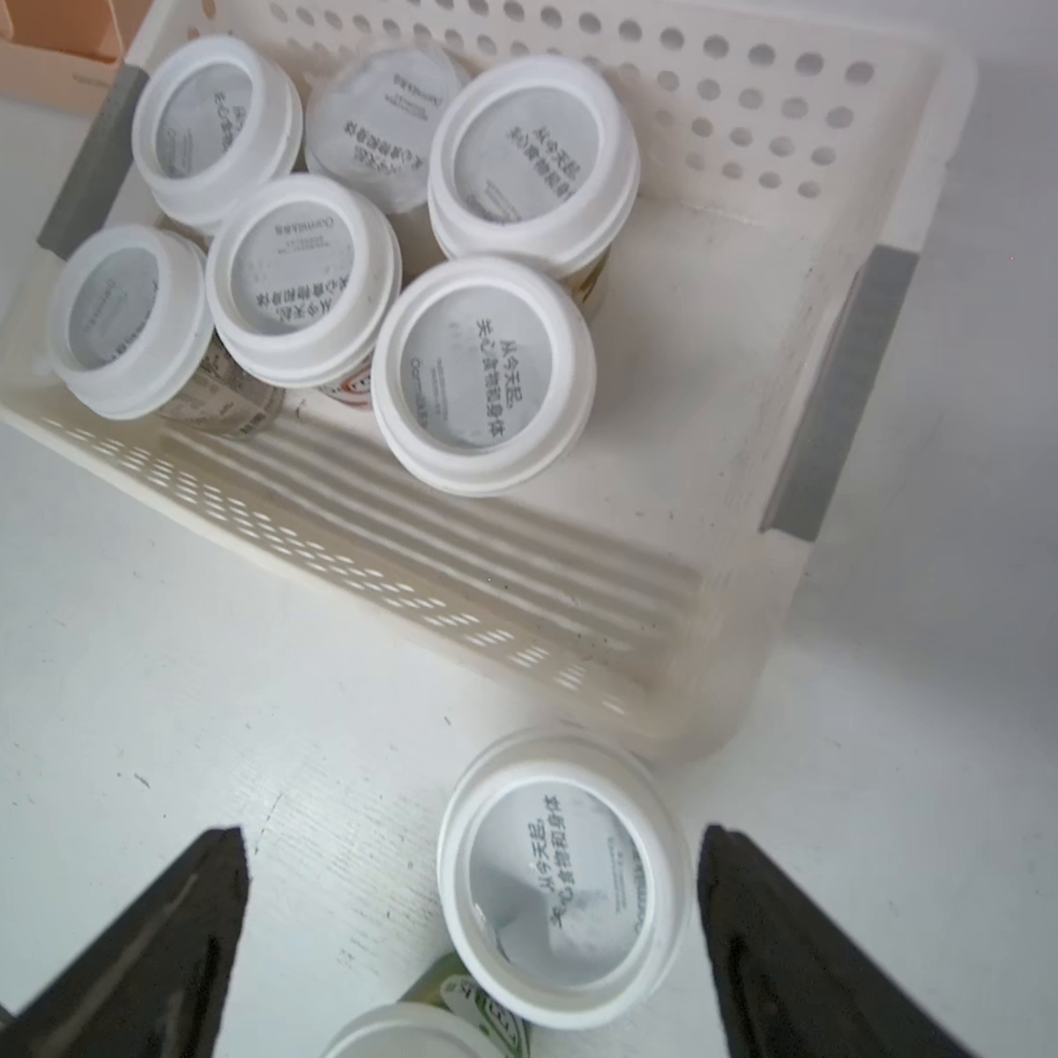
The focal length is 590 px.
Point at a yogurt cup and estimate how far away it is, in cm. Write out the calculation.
Pixel: (140, 361)
Endpoints: (73, 393), (209, 312)
Span in pixels = sqrt((209 - 73)^2 + (393 - 312)^2) = 158 px
Actual span ≈ 5.9 cm
Distance = focal length * actual span / span in pixels = 590 * 5.9 / 158 = 22.0 cm
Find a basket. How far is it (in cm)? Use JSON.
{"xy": [610, 585], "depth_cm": 24.3}
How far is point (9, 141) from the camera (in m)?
0.376
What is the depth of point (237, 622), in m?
0.283
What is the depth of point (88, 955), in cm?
6.7
